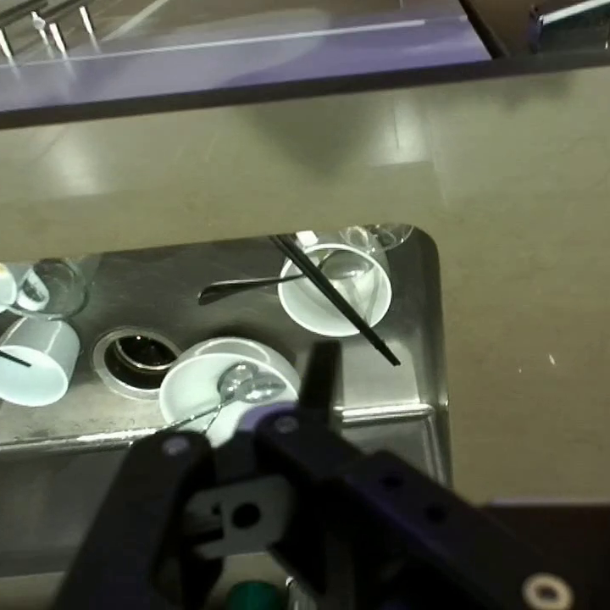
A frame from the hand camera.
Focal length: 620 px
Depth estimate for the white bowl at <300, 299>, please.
64.0 centimetres
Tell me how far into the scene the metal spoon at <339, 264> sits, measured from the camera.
64.2 centimetres
